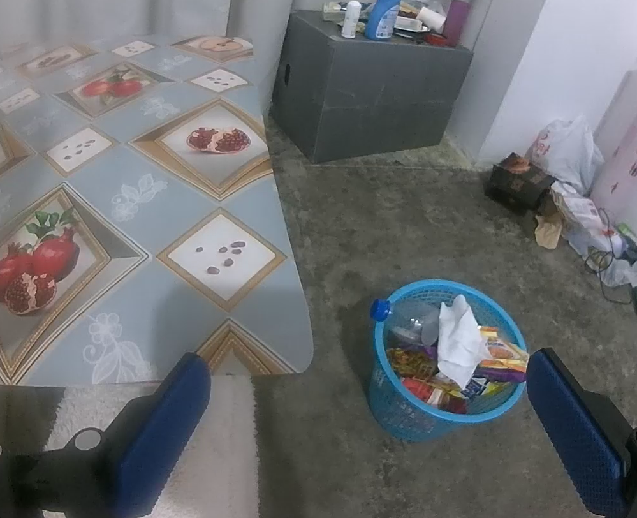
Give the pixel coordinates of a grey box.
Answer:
(373,84)

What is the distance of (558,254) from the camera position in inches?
42.25

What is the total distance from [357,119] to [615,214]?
1022 mm

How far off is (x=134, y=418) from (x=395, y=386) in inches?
18.81

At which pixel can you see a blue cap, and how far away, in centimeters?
(380, 309), 56.5 centimeters

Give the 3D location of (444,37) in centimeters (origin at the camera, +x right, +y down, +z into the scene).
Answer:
(38.9, -71.8, 107.7)

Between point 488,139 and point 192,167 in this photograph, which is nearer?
point 192,167

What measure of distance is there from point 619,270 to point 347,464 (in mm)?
1014

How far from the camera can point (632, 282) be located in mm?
954

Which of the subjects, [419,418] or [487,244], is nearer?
[419,418]

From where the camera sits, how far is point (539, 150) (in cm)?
124.6

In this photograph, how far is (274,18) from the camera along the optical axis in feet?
3.406

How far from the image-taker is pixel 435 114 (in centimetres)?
126.1

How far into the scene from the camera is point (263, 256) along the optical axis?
25.3cm

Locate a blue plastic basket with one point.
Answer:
[446, 407]

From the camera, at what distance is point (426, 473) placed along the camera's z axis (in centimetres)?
59.2

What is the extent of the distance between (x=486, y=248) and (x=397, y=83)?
1.830ft

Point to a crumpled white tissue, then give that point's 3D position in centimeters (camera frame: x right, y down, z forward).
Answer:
[460, 340], at (17.4, 10.3, 45.9)

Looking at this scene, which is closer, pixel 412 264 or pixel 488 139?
pixel 412 264

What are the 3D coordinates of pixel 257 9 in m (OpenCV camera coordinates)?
(-0.206, -0.748, 1.007)

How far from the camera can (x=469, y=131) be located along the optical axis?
4.370 feet
